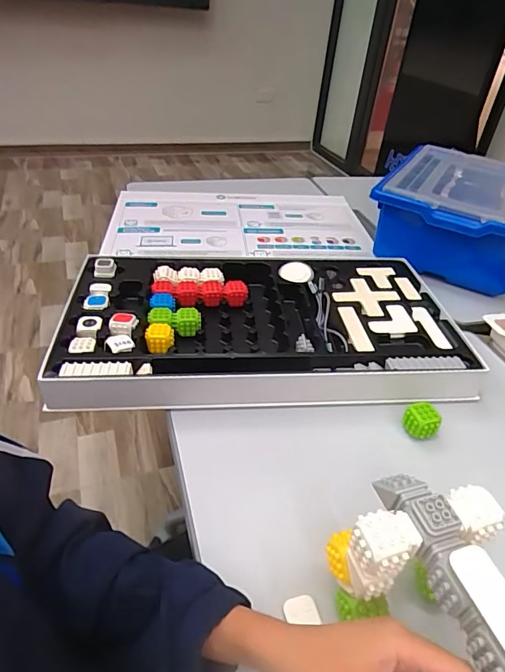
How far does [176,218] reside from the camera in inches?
37.29

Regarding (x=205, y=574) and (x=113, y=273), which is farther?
(x=113, y=273)

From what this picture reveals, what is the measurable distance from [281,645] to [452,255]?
0.741m

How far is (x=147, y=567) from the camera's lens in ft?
1.178

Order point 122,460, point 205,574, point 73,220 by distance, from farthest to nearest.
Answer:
point 73,220
point 122,460
point 205,574

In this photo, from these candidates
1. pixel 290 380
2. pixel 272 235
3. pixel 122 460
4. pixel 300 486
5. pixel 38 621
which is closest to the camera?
pixel 38 621

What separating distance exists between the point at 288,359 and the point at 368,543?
0.278 meters

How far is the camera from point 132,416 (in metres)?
1.284

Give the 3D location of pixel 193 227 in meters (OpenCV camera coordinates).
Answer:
(-0.121, -0.222, 0.910)

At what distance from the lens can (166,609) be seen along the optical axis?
325mm

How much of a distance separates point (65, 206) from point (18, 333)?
976 millimetres

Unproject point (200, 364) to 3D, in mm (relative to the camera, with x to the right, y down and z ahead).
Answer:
(-64, 34, 540)

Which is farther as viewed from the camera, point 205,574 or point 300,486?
point 300,486

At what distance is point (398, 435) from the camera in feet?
1.722

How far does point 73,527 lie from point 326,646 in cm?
23.1

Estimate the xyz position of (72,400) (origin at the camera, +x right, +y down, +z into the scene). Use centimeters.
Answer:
(-20.8, 7.5, 51.4)

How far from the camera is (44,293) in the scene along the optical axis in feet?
5.793

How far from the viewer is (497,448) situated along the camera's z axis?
0.533 metres

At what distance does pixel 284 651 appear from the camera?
0.297 meters

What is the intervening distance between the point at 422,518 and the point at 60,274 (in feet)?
5.892

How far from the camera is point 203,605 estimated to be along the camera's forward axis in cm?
32.8

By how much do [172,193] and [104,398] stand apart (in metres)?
0.663

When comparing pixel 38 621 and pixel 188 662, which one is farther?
pixel 188 662
